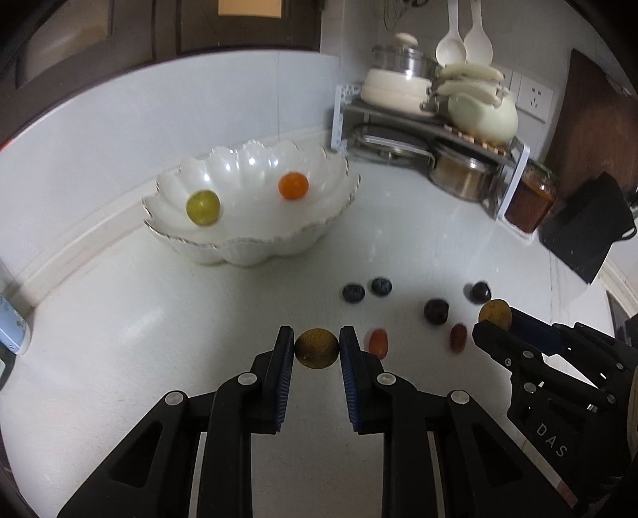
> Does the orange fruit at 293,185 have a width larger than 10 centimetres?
No.
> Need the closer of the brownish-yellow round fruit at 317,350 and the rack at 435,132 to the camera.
Should be the brownish-yellow round fruit.
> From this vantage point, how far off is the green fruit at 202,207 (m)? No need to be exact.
0.29 metres.
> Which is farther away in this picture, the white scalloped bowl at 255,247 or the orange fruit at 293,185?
The orange fruit is deeper.
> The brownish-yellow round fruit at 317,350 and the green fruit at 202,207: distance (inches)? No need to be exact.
10 inches or so.
